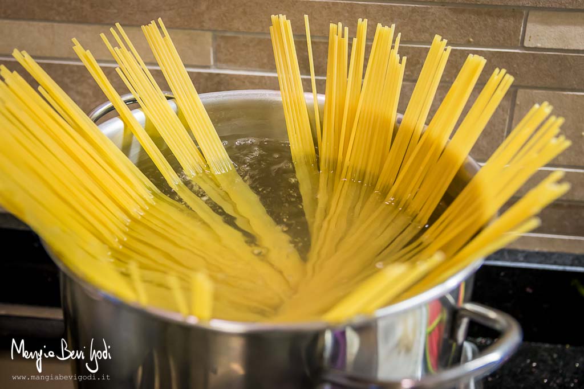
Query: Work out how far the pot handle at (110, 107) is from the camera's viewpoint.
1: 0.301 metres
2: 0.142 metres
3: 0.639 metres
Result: 3
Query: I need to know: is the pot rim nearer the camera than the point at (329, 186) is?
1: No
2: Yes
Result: 2
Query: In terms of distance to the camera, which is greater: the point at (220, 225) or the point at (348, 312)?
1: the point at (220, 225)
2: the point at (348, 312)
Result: 1
